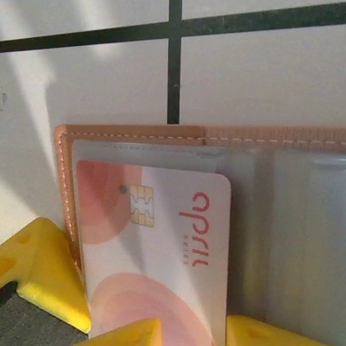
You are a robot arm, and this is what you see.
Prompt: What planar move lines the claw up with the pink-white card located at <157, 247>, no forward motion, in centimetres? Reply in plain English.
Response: Relative to where the gripper currently aims, the pink-white card located at <157, 247> lies 0.9 centimetres left and 1.9 centimetres up.

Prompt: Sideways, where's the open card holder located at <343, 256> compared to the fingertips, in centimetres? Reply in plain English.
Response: The side-to-side move that centers the gripper on the open card holder located at <343, 256> is 3.0 centimetres right.

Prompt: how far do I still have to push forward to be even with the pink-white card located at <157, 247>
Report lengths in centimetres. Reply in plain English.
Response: The axial distance from the jaws to the pink-white card located at <157, 247> is 1.3 centimetres.

